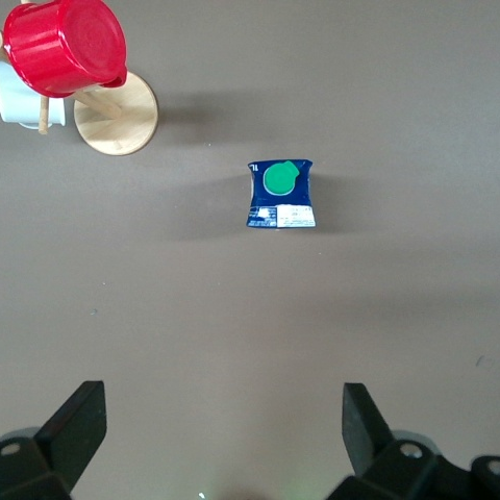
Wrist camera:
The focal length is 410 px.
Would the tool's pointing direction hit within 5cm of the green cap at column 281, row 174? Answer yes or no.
No

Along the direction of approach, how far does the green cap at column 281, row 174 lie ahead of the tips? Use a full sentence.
Along the tool axis, the green cap at column 281, row 174 sits beyond the tool tip by 26.4cm.

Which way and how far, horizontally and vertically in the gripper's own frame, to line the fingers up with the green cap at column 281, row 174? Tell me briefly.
You'd move 4.3cm right and 12.2cm up.

